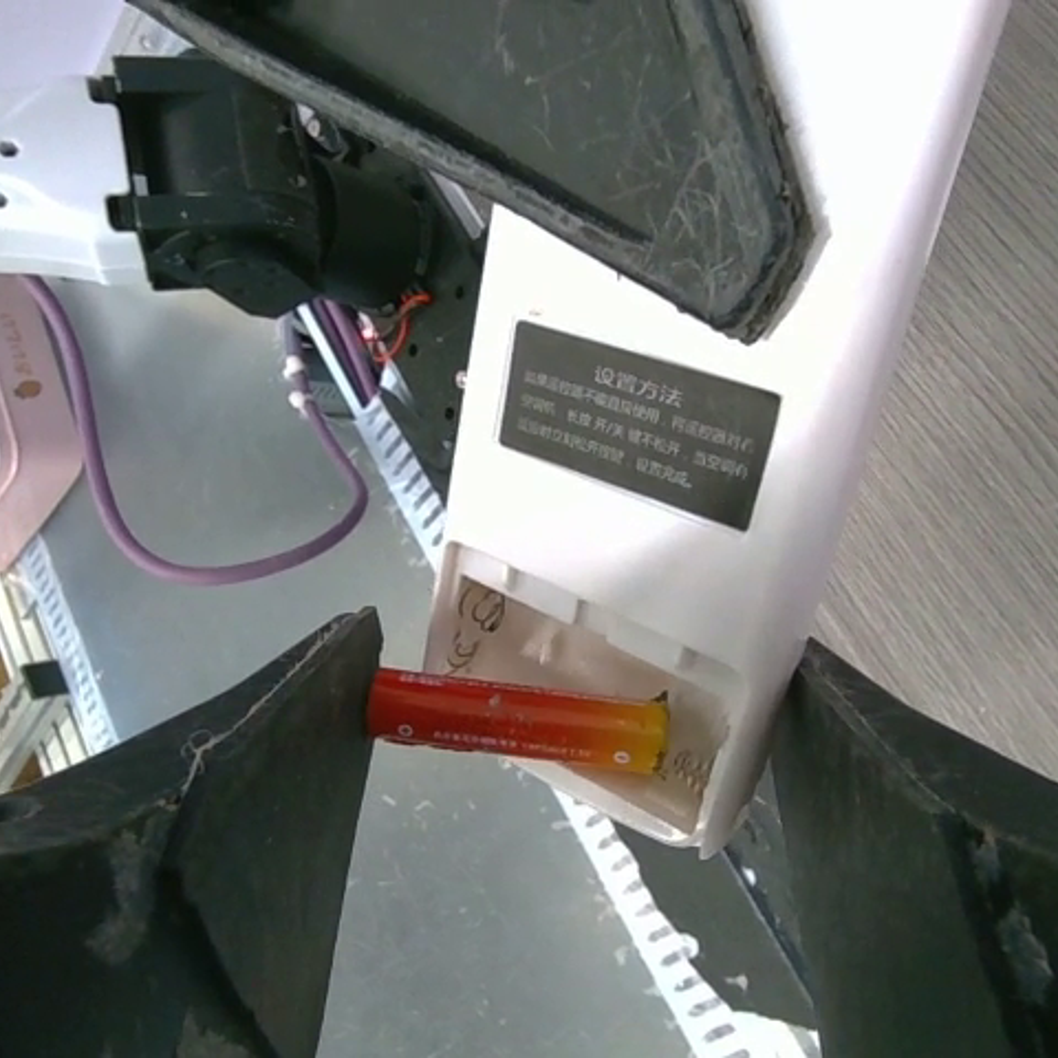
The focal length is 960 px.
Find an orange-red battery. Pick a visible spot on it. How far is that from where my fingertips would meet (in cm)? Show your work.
Where the fingertips would meet: pixel (571, 640), depth ≈ 14.9 cm
Orange-red battery: pixel (426, 710), depth ≈ 13.6 cm
Forward = object depth − fingertip depth = 13.6 − 14.9 = -1.3 cm
Right of the fingertips ≈ -2.0 cm
Down from the fingertips ≈ 0.9 cm
Total distance = √(forward² + right² + down²) = √((-1.3)² + (-2.0)² + 0.9²) = 2.5 cm
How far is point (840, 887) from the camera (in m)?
0.113
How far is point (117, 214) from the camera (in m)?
0.342
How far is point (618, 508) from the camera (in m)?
0.121
